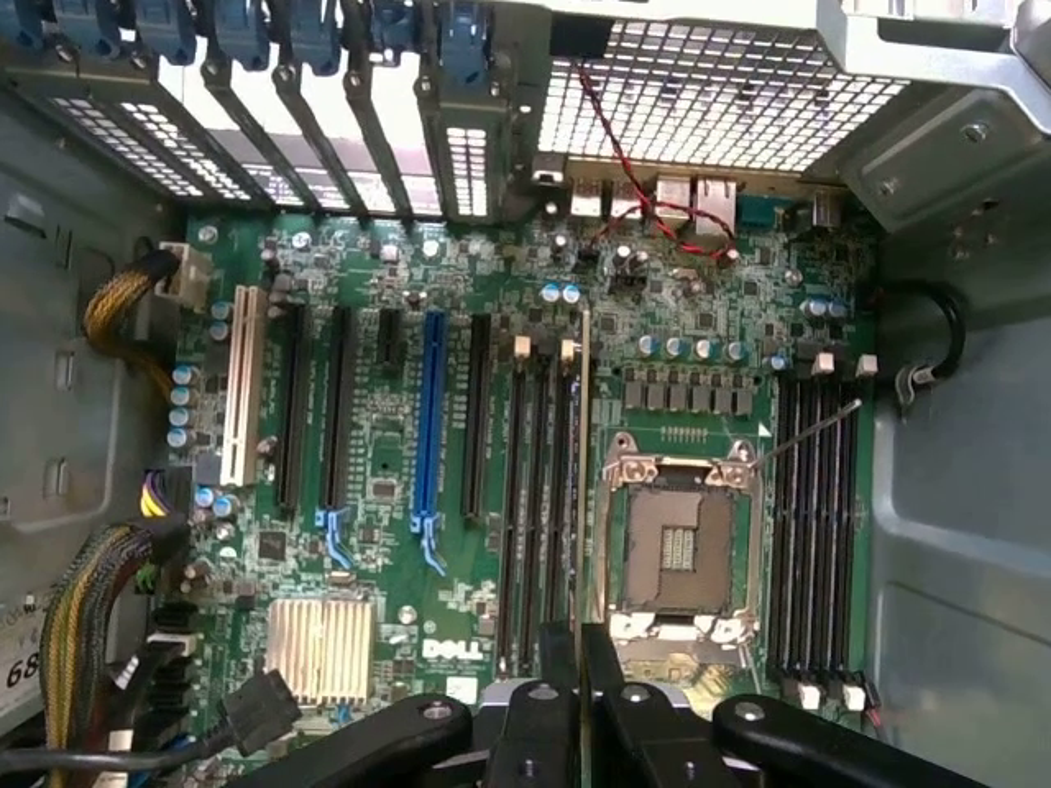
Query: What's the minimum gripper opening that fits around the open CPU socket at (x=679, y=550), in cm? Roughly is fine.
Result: ~8 cm.
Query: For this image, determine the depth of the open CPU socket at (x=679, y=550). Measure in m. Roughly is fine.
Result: ~0.30 m.
